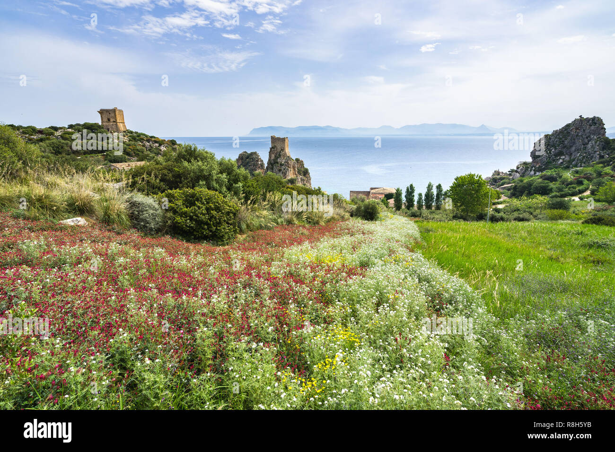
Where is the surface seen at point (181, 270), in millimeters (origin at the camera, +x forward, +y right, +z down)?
(5676, -2798, 992)

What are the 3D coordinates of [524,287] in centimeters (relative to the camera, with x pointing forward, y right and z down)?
(619, 525, 148)

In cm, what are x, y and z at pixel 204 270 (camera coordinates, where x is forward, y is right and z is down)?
(589, -237, 103)

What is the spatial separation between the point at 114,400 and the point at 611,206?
4248cm

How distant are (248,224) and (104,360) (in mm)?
8533

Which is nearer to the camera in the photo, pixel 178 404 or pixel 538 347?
pixel 178 404

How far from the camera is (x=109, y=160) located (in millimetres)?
40625

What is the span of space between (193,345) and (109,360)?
88cm

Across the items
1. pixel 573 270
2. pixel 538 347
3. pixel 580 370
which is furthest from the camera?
pixel 573 270

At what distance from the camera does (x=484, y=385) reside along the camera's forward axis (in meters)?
2.95

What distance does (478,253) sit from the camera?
9.19 meters

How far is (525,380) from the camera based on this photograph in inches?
131

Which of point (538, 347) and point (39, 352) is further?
point (538, 347)

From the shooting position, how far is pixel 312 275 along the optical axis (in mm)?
6121

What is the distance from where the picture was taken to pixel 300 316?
14.2ft

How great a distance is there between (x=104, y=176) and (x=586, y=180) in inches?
4169

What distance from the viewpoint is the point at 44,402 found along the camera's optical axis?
2188mm

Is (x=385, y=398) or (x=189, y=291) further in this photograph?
(x=189, y=291)

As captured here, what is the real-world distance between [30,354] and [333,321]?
3.78 m

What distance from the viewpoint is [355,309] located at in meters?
5.02

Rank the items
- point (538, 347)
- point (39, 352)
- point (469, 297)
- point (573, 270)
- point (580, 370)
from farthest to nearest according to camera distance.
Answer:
point (573, 270) → point (469, 297) → point (538, 347) → point (580, 370) → point (39, 352)

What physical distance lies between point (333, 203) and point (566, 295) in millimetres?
16019

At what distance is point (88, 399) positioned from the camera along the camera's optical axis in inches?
91.9
